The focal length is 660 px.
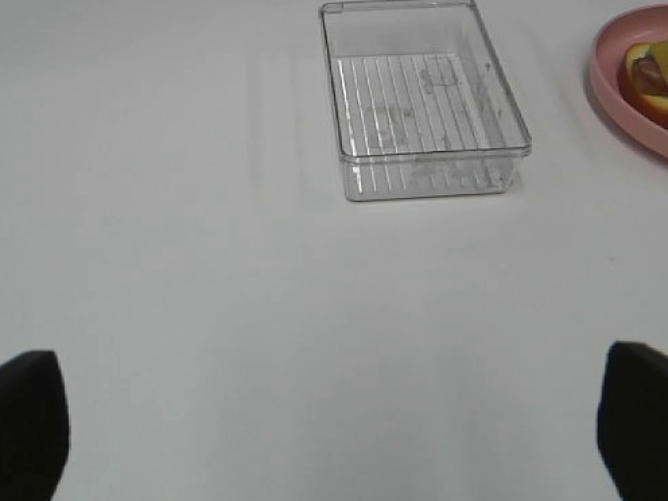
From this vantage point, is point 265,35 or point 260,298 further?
point 265,35

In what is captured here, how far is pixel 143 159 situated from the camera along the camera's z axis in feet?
1.650

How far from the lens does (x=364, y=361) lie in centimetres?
40.0

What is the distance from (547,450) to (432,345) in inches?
3.32

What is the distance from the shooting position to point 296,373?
15.52 inches

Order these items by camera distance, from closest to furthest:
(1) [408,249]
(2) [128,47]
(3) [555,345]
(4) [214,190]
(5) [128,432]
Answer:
(5) [128,432], (3) [555,345], (1) [408,249], (4) [214,190], (2) [128,47]

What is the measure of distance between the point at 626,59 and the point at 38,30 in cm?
51.9

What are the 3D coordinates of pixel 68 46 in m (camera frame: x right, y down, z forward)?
(-0.237, -0.182, 0.588)

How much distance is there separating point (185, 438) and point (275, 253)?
0.134m

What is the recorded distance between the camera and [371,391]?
387 mm

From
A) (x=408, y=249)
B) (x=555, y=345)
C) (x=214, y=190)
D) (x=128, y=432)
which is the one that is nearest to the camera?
(x=128, y=432)

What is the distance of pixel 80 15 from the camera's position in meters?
0.618

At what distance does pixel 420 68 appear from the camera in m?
0.577

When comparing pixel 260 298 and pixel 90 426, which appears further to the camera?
pixel 260 298

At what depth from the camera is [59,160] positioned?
1.643ft

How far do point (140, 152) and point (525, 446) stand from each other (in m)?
0.340

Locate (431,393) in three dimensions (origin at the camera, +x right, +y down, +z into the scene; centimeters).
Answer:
(5.6, 8.2, 38.7)

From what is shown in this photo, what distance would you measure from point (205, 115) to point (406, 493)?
1.082ft

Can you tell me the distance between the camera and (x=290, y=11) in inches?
24.67

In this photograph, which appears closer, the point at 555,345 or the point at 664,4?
the point at 555,345

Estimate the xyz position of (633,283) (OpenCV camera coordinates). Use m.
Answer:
(0.195, 0.021, 0.438)

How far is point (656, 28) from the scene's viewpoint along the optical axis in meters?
0.592

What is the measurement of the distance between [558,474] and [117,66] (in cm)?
46.4
